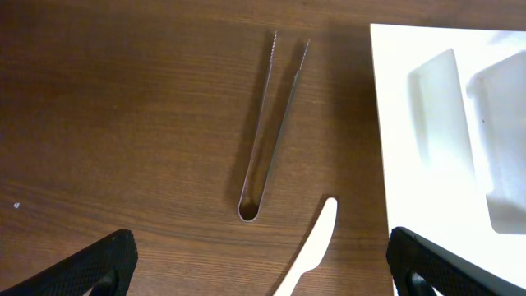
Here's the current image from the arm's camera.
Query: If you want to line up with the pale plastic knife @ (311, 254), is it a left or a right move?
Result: right
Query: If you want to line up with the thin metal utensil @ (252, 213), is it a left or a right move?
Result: left
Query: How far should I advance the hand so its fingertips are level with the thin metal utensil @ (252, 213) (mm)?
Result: 154 mm
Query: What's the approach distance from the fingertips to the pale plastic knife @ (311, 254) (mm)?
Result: 128 mm
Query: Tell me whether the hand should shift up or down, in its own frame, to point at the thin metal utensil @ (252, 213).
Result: down
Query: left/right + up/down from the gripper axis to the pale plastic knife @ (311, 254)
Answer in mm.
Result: right by 49 mm; down by 146 mm
